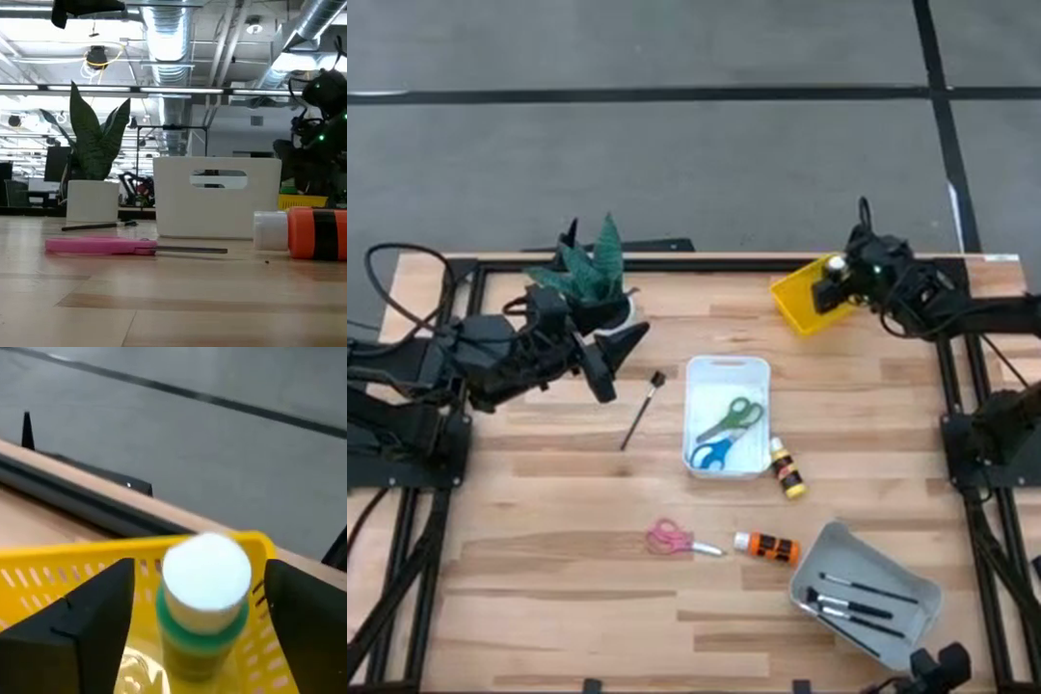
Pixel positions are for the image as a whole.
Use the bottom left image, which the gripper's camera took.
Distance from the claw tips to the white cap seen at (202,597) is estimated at 0.7 in.
